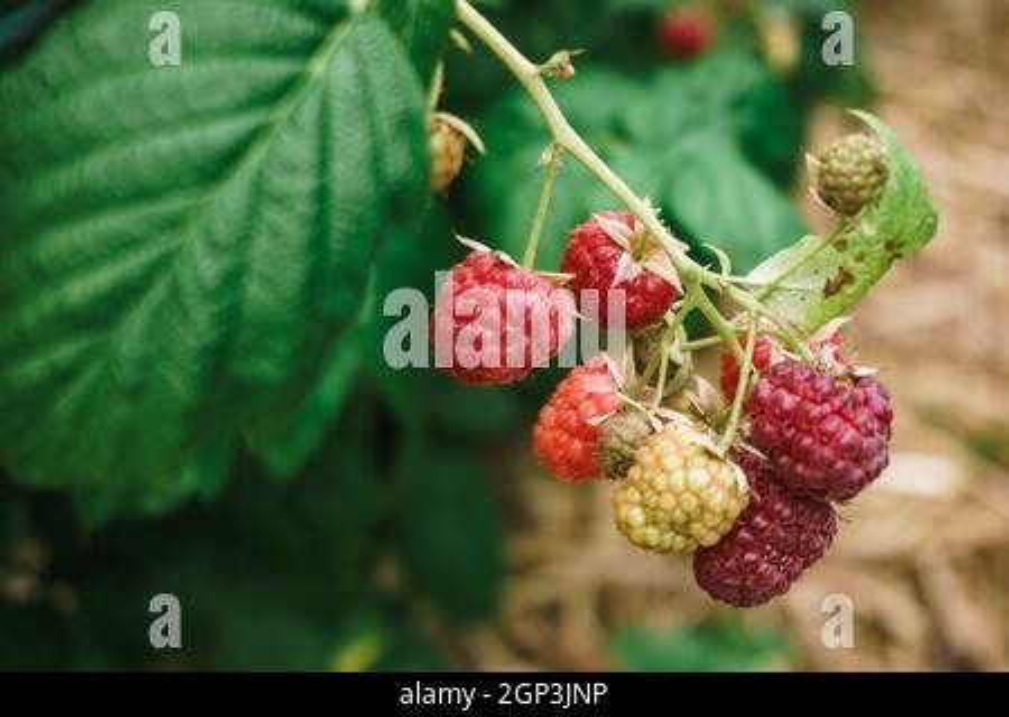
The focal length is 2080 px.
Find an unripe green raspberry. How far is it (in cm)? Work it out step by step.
Pixel: (678, 494)
Opposite edges: (617, 520), (736, 469)
Apparent size = sqrt((736 - 617)^2 + (520 - 469)^2) = 129 px
Real size: about 1.6 cm
Depth = focal length * real size / apparent size = 2080 * 1.6 / 129 = 25.8 cm
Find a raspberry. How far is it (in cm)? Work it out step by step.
Pixel: (765, 541)
Opposite edges: (720, 599), (799, 496)
Apparent size = sqrt((799 - 720)^2 + (599 - 496)^2) = 130 px
Real size: about 1.6 cm
Depth = focal length * real size / apparent size = 2080 * 1.6 / 130 = 25.6 cm
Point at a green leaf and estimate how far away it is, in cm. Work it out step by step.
Pixel: (855, 247)
Opposite edges: (785, 317), (920, 178)
Apparent size = sqrt((920 - 785)^2 + (317 - 178)^2) = 194 px
Real size: about 2.4 cm
Depth = focal length * real size / apparent size = 2080 * 2.4 / 194 = 25.7 cm
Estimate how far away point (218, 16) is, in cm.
25.5
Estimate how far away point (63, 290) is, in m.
0.25
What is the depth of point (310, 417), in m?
0.37
